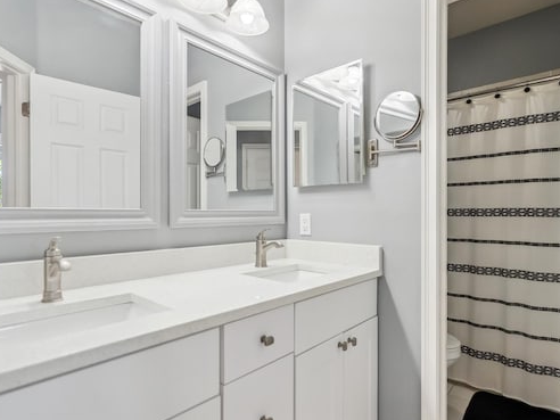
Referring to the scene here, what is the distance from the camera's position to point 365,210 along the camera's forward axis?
63.0 inches

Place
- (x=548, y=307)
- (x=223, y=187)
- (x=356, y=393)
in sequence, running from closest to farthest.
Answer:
(x=356, y=393)
(x=223, y=187)
(x=548, y=307)

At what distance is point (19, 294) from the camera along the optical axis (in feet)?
3.30

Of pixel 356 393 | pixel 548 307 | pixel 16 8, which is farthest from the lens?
pixel 548 307

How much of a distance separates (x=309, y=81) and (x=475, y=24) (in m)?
1.44

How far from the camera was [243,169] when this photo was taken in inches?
68.5

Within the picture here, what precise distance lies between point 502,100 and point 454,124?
29 centimetres

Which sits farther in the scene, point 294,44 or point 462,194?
point 462,194

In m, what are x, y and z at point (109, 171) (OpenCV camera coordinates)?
(-0.62, -0.14, 1.25)

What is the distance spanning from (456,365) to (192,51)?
8.00 feet

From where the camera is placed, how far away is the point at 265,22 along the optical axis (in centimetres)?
160

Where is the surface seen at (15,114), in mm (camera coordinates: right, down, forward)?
(-797, -287, 1038)

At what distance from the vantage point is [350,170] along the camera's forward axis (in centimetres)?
162

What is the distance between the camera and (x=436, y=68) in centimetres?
141

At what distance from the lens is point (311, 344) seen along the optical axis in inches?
45.7

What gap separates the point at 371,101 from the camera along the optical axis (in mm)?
1595

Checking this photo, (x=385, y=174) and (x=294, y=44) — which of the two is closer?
(x=385, y=174)

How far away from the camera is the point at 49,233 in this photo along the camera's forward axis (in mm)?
1103

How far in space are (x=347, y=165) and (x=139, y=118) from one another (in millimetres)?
917

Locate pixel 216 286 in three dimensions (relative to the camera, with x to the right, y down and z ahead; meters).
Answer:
(-0.22, 0.26, 1.17)

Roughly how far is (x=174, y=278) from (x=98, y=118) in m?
0.64

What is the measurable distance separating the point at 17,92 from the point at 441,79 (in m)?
1.50
